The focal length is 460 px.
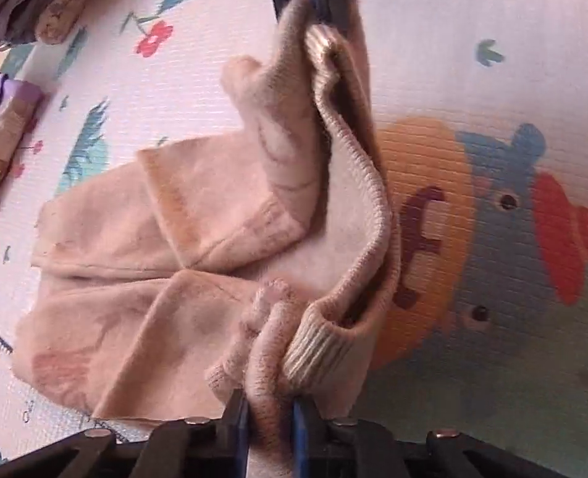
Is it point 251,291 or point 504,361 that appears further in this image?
point 251,291

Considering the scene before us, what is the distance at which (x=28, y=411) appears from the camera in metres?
0.41

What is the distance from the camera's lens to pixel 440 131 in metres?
0.30

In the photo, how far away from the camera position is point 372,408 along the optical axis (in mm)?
261

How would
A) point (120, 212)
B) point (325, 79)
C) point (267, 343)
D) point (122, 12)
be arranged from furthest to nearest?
point (122, 12) → point (120, 212) → point (325, 79) → point (267, 343)

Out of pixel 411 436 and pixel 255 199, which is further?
pixel 255 199

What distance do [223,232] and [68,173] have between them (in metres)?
0.30

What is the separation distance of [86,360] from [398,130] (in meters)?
0.31

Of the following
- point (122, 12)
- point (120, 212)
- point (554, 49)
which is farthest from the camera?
point (122, 12)

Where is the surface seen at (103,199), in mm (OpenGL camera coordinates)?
(-178, 40, -406)

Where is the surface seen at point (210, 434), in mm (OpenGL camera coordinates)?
(-19, -45, -99)

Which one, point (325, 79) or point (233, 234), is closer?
point (325, 79)

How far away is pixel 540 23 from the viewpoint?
28.5cm

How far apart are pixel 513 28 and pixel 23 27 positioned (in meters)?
0.72

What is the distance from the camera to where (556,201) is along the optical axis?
24.8 cm

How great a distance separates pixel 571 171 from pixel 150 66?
441mm

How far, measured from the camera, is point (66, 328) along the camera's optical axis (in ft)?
1.25

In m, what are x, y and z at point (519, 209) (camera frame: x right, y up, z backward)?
(0.138, 0.021, -0.257)

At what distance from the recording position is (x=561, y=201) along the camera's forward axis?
0.25 m

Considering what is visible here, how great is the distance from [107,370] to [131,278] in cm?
7.8

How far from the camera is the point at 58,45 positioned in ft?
2.19

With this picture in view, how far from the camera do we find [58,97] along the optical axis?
0.59 m
